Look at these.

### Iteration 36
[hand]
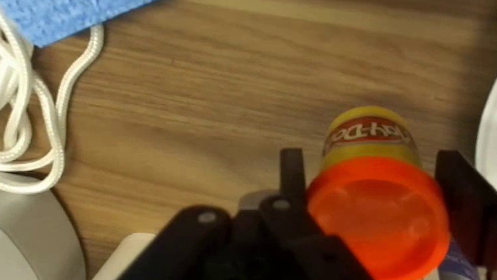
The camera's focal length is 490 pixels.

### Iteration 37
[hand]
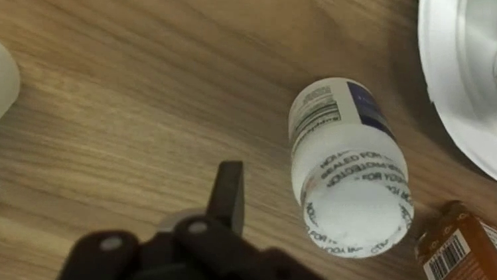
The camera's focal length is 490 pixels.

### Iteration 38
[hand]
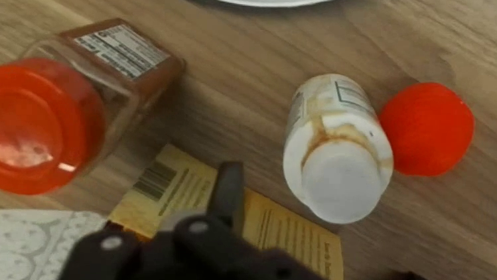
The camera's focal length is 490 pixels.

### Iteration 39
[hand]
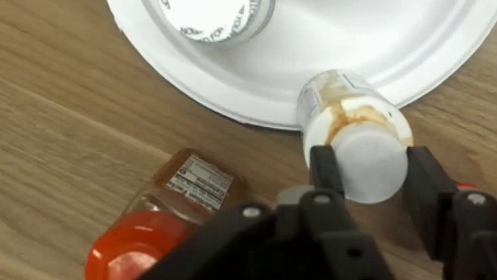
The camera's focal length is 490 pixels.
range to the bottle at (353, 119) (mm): 172
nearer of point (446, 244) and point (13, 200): point (446, 244)
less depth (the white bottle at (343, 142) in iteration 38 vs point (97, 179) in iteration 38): white bottle at (343, 142) in iteration 38
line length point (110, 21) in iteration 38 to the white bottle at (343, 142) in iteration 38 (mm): 128
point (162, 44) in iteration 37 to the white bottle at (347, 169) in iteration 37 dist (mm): 111
